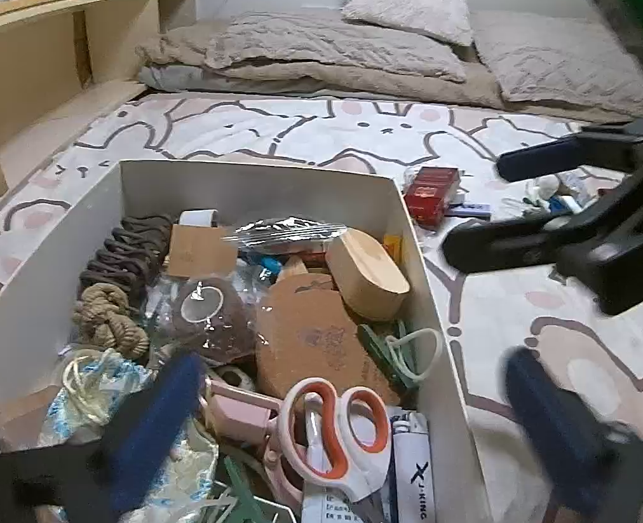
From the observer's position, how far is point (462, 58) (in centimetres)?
102.6

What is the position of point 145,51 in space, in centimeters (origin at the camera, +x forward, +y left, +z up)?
(84.8, 47.6, 54.4)

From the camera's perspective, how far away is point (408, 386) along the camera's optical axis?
21.7cm

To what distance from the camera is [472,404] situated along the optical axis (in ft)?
0.909

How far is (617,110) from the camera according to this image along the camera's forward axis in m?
0.867

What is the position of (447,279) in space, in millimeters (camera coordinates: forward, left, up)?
(399, -133, -20)

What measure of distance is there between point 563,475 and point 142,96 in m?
1.072

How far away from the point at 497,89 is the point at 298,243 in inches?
35.06

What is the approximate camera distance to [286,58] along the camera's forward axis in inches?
33.71

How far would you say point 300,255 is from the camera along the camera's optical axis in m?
0.313

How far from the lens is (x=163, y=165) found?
13.00 inches

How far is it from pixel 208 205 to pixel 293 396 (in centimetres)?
23.0

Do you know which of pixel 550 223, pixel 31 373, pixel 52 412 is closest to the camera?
pixel 550 223

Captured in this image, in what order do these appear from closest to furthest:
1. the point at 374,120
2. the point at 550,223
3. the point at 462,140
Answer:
the point at 550,223 → the point at 462,140 → the point at 374,120

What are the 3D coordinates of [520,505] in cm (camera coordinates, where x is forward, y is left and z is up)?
(20.8, -13.5, -17.3)

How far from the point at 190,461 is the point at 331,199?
0.251m

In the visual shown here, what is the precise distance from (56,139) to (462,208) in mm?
737

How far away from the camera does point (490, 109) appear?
36.11 inches

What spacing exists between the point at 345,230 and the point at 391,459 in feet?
0.580

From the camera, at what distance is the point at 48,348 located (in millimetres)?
227

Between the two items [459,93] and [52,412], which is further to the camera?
[459,93]

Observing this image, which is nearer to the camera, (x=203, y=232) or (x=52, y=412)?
(x=52, y=412)

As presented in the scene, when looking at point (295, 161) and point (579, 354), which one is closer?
point (579, 354)
